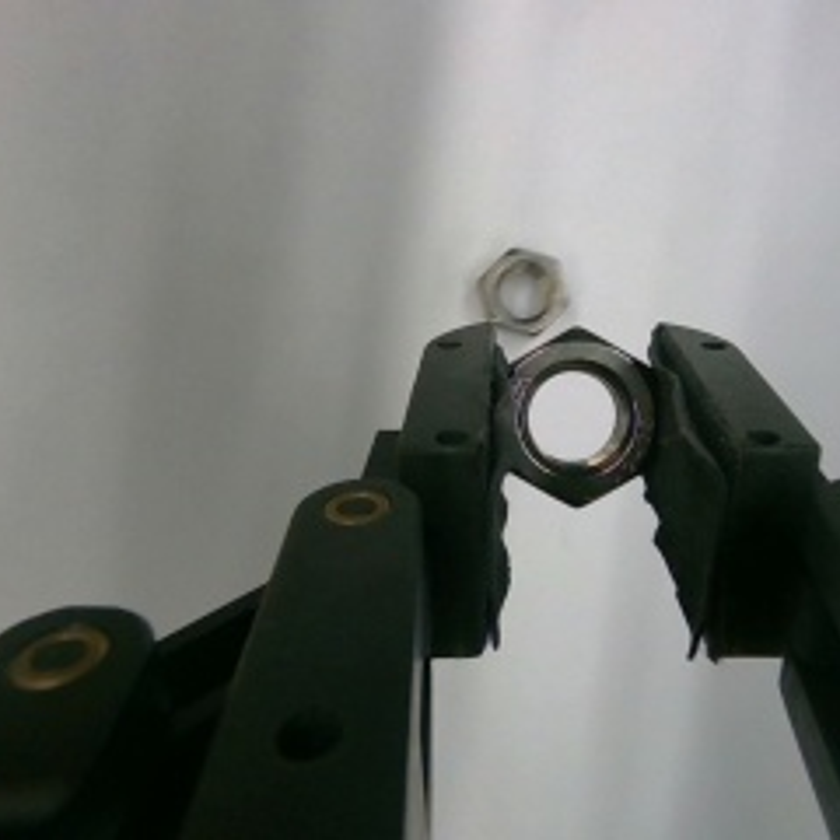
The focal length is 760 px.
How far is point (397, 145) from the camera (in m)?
0.201
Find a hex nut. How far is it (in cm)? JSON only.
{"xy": [582, 418], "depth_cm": 21.1}
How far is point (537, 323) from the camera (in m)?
0.197
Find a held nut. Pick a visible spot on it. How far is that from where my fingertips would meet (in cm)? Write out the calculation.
Where the fingertips would meet: at (593, 433), depth ≈ 11.2 cm
Held nut: at (579, 484), depth ≈ 10.2 cm
Forward = object depth - fingertip depth = 10.2 - 11.2 = -1.0 cm
Right of the fingertips ≈ -0.3 cm
Down from the fingertips ≈ 0.7 cm
Total distance = sqrt(forward^2 + right^2 + down^2) = sqrt((-1.0)^2 + (-0.3)^2 + 0.7^2) = 1.3 cm
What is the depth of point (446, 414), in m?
0.090
